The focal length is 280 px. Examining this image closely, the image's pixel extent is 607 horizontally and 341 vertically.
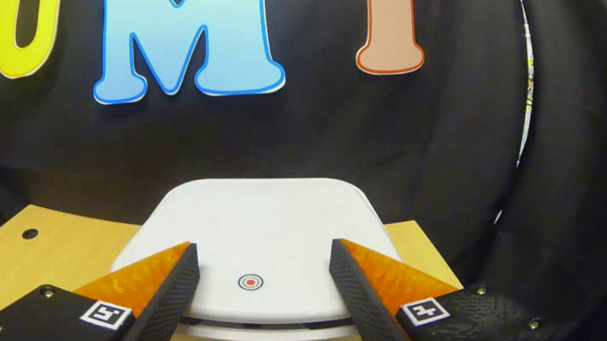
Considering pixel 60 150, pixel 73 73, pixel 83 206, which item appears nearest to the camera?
pixel 73 73

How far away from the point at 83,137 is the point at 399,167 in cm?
65.5

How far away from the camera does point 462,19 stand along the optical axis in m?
0.411

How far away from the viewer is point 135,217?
0.523 meters

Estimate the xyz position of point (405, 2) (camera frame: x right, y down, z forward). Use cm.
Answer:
(20.4, -33.1, 38.8)

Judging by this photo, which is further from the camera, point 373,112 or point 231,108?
point 373,112

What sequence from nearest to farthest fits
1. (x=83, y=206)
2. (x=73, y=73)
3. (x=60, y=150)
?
(x=73, y=73)
(x=60, y=150)
(x=83, y=206)

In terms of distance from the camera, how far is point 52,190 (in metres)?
0.468

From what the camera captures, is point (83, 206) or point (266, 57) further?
point (83, 206)

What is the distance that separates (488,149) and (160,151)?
67.0 centimetres

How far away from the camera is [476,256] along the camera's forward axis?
1.963 ft

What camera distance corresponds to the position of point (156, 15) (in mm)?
333

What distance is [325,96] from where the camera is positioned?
0.447 m

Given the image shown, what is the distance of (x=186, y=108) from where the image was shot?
415 mm

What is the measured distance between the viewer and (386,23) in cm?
40.2

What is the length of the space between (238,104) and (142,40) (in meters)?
0.210

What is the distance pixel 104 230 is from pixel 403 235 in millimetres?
680

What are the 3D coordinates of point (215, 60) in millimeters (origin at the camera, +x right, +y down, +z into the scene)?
(-135, -193, 379)

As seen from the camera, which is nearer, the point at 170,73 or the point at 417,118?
the point at 170,73

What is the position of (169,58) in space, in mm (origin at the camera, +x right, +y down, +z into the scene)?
(-213, -200, 369)

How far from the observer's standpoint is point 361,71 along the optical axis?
1.438ft

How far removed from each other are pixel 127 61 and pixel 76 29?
16.1 centimetres

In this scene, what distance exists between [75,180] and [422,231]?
2.724 feet
